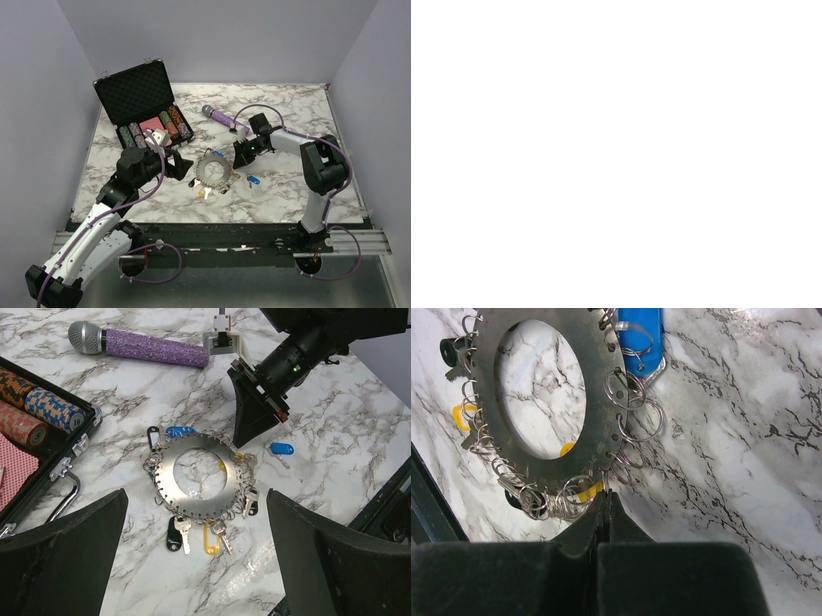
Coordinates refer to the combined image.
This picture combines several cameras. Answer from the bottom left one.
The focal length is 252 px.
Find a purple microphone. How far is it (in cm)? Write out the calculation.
Location: (154, 347)
Edge pixels: (68, 333), (207, 364)
Size in the image = sqrt((207 - 68)**2 + (364 - 333)**2) = 142 px
Physical size ~ 23.8 cm
Depth = focal length * physical size / size in the image = 252 * 23.8 / 142 = 42.2 cm
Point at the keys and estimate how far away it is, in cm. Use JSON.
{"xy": [211, 536], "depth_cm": 36.0}
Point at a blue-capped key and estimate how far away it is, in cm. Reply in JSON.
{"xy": [180, 430], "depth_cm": 41.5}
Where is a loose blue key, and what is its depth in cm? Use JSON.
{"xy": [280, 448], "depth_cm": 45.2}
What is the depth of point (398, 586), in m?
0.052
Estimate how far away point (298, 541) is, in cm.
10.0
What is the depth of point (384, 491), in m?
0.484
